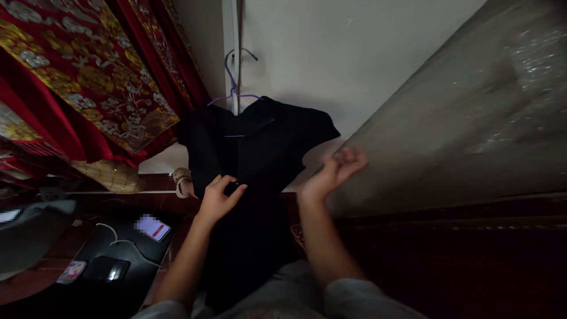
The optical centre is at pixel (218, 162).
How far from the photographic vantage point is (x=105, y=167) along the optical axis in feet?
1.461

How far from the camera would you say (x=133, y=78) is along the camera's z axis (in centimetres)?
27.8

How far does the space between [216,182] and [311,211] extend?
0.645 ft

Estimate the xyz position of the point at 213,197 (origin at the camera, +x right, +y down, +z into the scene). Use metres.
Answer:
(-0.011, 0.096, 0.296)

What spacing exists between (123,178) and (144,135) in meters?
0.285

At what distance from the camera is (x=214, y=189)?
0.299 meters

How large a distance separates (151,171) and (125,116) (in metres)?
1.013

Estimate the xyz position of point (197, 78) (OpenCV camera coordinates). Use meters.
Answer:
(-0.068, -0.357, 0.450)

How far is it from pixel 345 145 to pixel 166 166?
1.162 m

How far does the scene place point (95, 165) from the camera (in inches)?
17.10

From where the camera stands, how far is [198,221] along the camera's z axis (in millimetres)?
302

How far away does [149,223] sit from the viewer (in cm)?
63.5

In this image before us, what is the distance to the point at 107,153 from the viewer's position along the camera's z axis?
0.989 ft

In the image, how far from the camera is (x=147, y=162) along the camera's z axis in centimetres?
120.3

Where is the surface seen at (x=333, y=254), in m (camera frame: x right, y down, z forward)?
(0.214, 0.228, 0.264)

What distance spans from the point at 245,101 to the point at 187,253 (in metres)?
0.542

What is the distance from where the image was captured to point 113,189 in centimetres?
56.4
